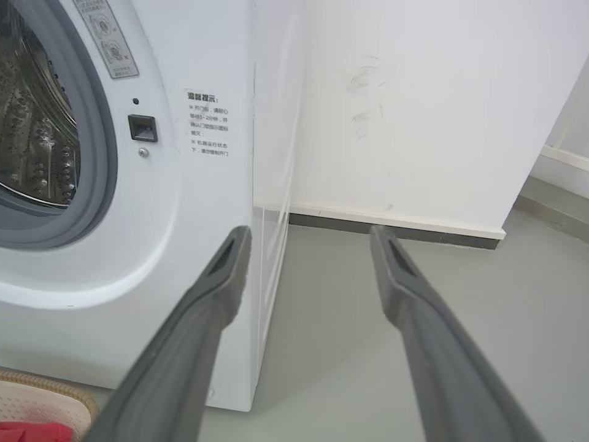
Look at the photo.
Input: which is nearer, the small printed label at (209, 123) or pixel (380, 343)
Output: the small printed label at (209, 123)
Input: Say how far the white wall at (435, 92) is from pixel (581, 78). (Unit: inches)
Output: 33.8 in
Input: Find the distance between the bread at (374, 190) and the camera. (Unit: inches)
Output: not found
